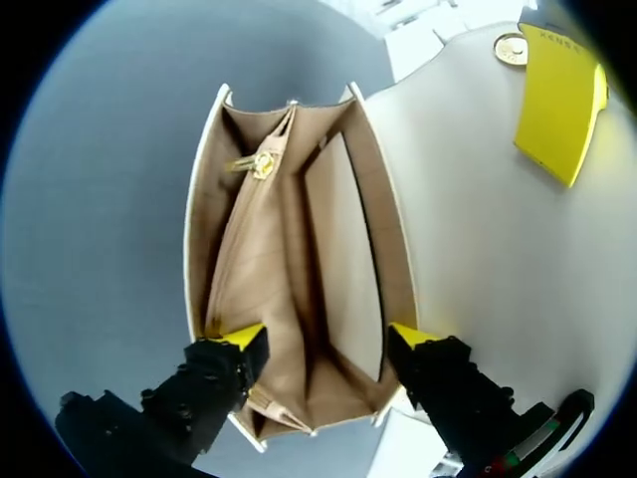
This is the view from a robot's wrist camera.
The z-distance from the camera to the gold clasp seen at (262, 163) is 89 millimeters.
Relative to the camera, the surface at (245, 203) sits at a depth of 88 millimeters.
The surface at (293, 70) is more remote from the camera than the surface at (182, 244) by 60 millimeters.
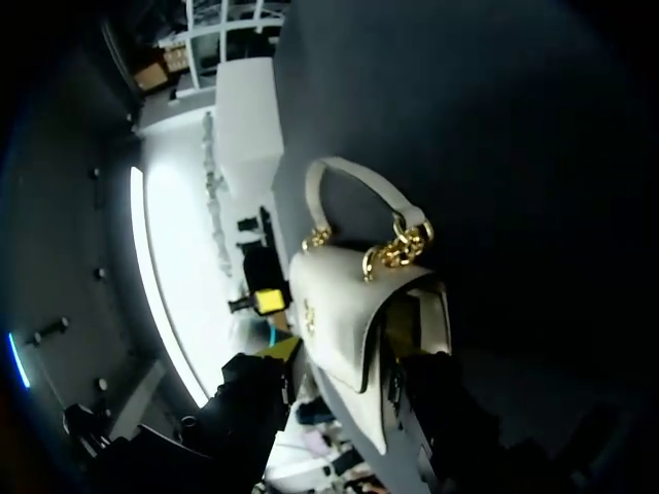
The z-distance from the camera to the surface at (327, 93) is 182 millimeters.
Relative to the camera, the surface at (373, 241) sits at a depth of 177 millimeters.
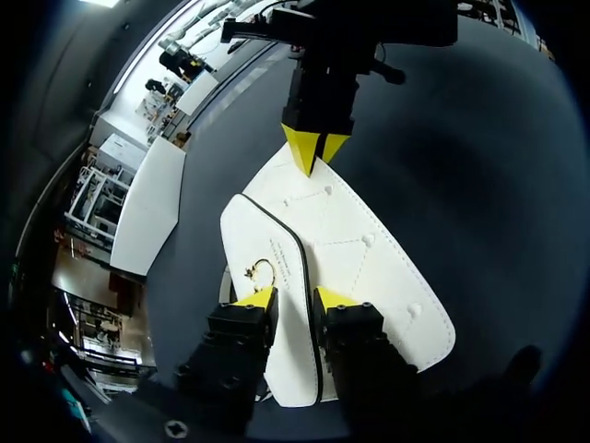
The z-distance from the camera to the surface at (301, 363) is 108 millimeters.
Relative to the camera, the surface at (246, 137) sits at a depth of 371 millimeters.
